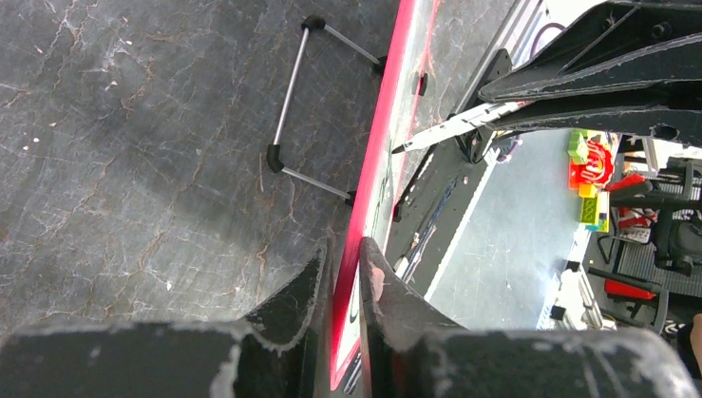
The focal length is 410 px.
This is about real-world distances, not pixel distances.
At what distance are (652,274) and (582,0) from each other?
4057mm

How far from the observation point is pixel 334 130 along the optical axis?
42.1cm

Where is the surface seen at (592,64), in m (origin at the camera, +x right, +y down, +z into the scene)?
(0.117, -0.065, 0.197)

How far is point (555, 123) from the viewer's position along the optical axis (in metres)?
0.204

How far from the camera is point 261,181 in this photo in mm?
366

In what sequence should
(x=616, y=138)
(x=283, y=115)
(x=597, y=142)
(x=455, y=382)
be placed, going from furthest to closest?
(x=616, y=138), (x=597, y=142), (x=283, y=115), (x=455, y=382)

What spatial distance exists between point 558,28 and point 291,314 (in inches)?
35.59

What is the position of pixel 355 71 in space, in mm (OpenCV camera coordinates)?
(5, -136, 438)

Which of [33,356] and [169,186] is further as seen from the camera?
[169,186]

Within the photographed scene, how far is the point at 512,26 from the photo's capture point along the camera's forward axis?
2.236 ft

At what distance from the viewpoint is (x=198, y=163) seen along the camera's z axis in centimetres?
32.5

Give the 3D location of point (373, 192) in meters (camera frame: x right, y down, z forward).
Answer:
(0.008, -0.002, 0.152)

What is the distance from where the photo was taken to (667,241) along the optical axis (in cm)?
363.1

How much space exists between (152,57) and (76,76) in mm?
53

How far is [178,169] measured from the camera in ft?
1.034

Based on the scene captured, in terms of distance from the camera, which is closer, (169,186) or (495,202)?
(169,186)

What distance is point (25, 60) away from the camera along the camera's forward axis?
0.249m

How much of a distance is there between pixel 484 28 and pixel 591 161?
1.506ft

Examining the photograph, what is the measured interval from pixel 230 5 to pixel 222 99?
79mm

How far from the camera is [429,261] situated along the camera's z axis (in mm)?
539

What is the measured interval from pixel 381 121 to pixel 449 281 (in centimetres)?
46.1

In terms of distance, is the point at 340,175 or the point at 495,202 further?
the point at 495,202

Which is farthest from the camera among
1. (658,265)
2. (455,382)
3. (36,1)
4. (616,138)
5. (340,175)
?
(658,265)
